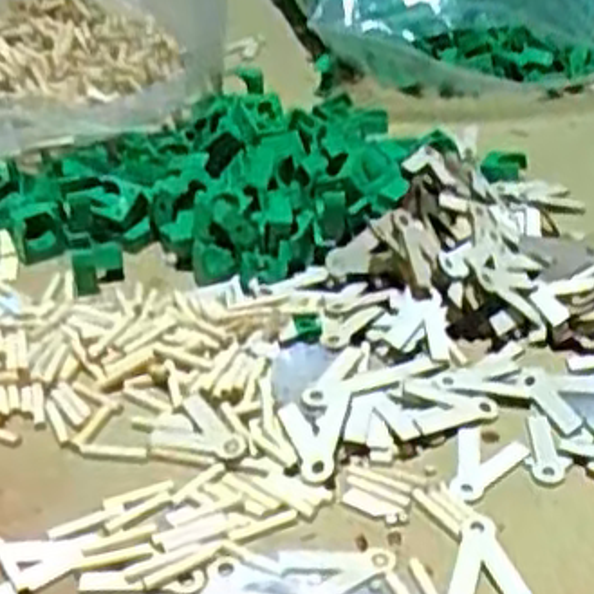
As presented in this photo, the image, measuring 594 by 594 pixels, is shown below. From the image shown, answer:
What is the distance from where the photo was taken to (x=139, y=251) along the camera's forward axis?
597 mm

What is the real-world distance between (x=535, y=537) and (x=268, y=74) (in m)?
0.53

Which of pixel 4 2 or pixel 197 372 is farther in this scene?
pixel 4 2

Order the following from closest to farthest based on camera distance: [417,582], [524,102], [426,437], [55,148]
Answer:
[417,582] < [426,437] < [55,148] < [524,102]

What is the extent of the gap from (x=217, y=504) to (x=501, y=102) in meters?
0.45

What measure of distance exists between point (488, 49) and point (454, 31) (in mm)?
41

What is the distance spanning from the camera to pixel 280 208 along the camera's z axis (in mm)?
571

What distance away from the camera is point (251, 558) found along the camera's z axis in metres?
0.41

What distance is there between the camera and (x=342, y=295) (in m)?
0.55

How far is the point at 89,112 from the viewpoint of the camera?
2.118 ft

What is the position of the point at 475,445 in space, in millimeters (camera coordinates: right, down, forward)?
(79, 66, 464)

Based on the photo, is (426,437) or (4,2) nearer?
(426,437)

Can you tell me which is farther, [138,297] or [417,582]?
[138,297]

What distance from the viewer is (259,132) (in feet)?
2.02

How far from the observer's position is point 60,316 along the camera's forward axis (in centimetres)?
53.5

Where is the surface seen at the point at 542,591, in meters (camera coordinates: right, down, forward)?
(0.094, 0.114, 0.397)

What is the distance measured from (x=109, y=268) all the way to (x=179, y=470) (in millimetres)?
164

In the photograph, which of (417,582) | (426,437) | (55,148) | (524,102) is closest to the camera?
(417,582)

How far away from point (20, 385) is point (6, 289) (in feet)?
0.29

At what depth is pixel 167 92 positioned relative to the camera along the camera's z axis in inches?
26.06

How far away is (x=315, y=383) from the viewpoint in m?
0.48

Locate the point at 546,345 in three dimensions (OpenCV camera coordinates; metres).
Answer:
(0.125, 0.024, 0.523)

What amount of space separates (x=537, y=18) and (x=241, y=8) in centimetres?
33.7
